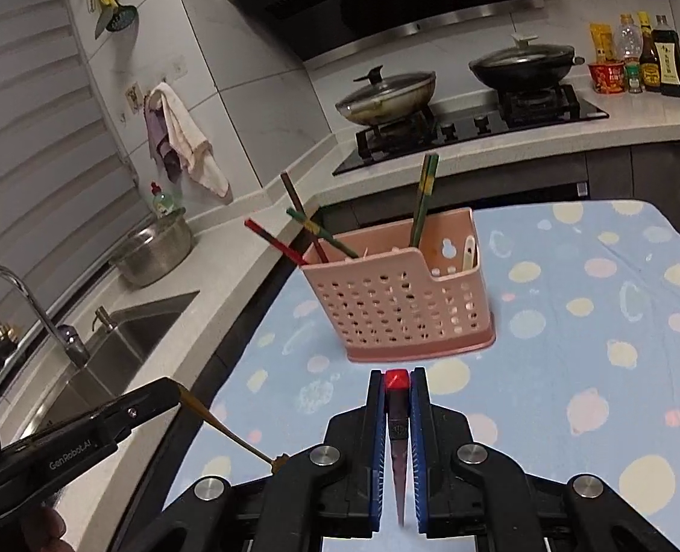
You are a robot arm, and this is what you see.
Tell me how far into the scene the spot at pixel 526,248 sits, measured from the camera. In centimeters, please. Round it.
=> 50 cm
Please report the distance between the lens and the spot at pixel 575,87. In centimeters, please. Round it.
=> 100 cm
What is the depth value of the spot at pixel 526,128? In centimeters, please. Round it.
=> 78 cm
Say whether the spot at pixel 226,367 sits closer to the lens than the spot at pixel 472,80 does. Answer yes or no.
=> yes
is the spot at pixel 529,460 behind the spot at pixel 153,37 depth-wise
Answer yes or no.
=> no
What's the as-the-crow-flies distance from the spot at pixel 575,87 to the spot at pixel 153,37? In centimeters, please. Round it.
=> 136 cm
